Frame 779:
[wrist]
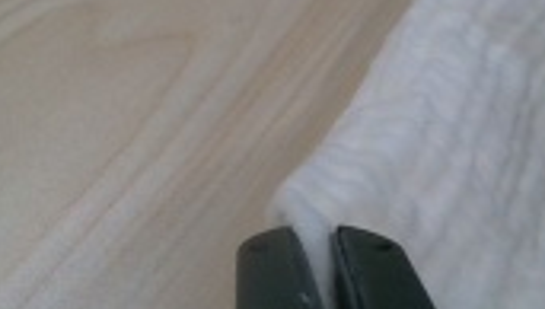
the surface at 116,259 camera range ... 5.1 inches
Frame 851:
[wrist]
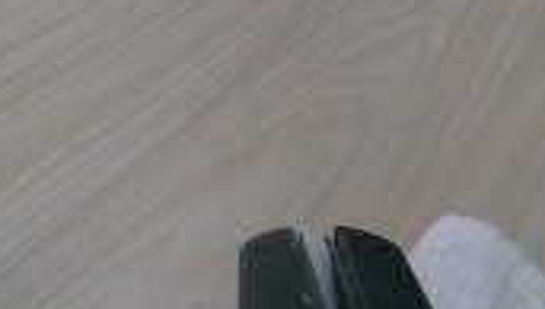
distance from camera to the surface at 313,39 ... 14.2 inches
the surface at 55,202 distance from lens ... 9.9 inches
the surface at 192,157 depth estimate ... 11.2 inches
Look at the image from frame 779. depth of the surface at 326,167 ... 5.2 inches
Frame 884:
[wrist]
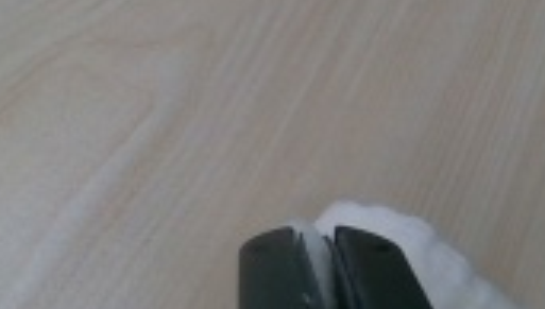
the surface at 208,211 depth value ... 6.5 inches
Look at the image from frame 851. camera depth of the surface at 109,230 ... 9.8 inches
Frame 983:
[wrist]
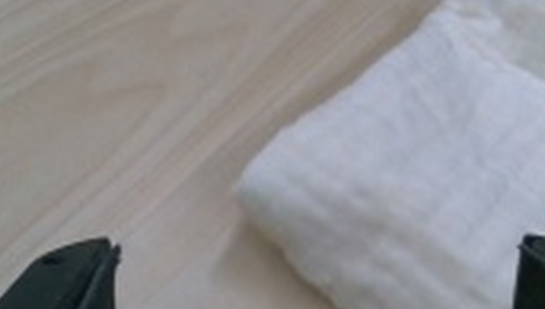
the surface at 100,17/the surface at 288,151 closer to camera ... the surface at 288,151
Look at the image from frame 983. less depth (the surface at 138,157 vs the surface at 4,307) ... the surface at 4,307
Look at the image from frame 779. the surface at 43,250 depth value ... 4.9 inches
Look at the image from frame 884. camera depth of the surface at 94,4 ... 7.6 inches
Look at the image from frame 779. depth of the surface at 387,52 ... 6.8 inches
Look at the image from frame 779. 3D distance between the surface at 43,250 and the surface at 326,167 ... 2.2 inches
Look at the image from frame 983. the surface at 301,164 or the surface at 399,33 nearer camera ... the surface at 301,164
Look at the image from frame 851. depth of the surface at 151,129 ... 11.4 inches
